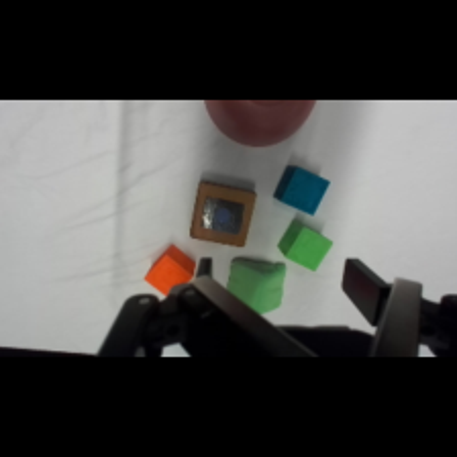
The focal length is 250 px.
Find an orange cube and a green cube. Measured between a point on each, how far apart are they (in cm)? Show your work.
Orange cube: pixel (174, 268), depth ≈ 38.2 cm
Green cube: pixel (300, 245), depth ≈ 38.0 cm
Offset across the image ≈ 19.8 cm
Depth offset = 38.2 - 38.0 = 0.2 cm
Straight-line distance = √(offset across the image² + depth offset²) = √(19.8² + 0.2²) = 19.8 cm
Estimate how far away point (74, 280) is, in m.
0.428
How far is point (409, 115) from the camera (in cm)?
39.0
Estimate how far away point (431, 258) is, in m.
0.455
